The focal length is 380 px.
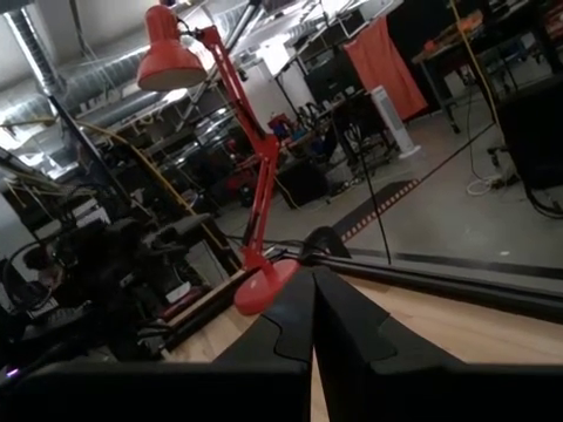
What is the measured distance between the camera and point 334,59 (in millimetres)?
4584

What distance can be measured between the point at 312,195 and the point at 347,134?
2.853 feet

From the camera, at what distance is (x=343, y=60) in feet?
14.945

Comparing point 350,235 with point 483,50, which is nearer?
point 483,50

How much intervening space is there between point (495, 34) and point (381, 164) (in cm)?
227.0

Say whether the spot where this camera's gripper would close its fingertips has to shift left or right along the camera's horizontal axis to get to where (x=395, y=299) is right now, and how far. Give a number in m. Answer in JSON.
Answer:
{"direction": "right", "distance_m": 0.135}

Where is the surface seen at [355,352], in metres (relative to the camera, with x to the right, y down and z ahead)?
(0.013, 0.024, 0.065)

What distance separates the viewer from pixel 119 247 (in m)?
0.642

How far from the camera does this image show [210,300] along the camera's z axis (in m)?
0.818

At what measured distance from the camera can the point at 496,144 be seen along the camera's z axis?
10.225 feet

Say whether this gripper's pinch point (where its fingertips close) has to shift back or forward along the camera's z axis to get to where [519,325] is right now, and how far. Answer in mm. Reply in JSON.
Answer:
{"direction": "forward", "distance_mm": 232}

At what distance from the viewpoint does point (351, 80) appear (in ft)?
15.026

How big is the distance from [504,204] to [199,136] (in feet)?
12.404

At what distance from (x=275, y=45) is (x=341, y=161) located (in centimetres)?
174.7

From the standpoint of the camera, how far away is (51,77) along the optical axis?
360.6 cm

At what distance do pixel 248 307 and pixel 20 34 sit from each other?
3.540m

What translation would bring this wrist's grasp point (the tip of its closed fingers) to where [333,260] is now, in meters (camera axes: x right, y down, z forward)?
(0.080, 0.066, 0.547)

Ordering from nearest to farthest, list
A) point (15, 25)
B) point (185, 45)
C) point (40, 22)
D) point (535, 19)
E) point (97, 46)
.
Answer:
point (185, 45) < point (535, 19) < point (15, 25) < point (40, 22) < point (97, 46)

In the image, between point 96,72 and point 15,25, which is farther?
point 96,72

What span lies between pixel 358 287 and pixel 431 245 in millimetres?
1874

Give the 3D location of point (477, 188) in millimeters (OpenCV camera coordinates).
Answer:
(1366, -159, 2657)

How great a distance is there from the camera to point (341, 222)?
3.456 metres

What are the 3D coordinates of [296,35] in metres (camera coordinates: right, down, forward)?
(0.188, -2.260, 4.917)

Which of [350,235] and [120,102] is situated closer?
[350,235]

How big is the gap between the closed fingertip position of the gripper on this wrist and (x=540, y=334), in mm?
309

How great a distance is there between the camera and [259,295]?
0.681 m

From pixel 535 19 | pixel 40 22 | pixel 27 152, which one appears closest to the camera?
pixel 535 19
